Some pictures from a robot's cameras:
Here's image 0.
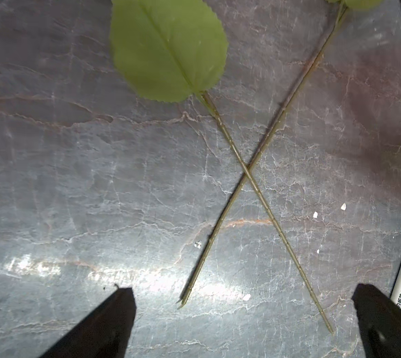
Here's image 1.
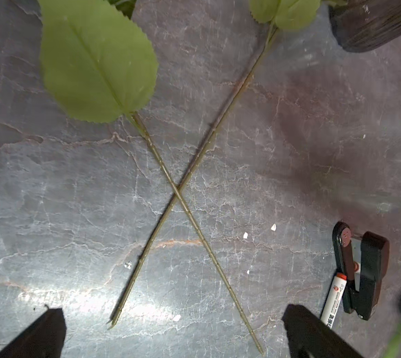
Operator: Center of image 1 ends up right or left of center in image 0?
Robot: right
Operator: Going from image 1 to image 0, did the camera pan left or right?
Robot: left
